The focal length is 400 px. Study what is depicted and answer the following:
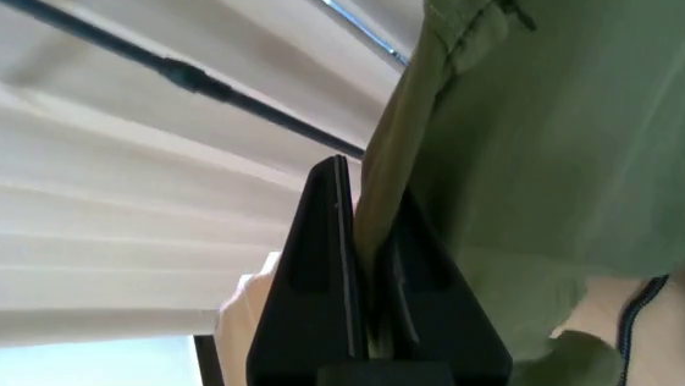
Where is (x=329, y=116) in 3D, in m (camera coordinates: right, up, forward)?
(-0.038, 0.199, 1.037)

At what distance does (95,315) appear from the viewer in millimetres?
1264

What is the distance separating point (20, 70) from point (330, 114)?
64.6 cm

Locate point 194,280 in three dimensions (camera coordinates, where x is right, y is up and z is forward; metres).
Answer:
(-0.522, -0.308, 1.373)

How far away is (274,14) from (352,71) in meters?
0.26

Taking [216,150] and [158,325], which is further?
[158,325]

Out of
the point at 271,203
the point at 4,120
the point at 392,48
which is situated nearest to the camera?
the point at 4,120

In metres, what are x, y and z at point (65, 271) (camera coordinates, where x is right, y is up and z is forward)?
(-0.765, -0.217, 1.049)

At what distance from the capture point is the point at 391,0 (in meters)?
0.82

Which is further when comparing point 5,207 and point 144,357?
point 144,357

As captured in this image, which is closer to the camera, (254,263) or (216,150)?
(216,150)

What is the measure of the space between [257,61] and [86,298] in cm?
92.6

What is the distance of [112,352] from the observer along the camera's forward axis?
1431 millimetres

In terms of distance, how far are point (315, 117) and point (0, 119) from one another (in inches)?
25.23

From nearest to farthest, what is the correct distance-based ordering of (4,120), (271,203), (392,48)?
(4,120) → (392,48) → (271,203)

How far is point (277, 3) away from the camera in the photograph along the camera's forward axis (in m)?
0.74

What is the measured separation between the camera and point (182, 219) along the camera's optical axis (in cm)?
109.3

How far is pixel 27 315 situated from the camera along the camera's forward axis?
110.7 centimetres

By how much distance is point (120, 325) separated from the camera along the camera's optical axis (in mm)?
1359

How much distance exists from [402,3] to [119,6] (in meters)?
0.55

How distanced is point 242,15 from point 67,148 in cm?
44.4

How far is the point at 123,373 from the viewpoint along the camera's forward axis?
1.41 m

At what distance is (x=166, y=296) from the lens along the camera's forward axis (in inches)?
54.29
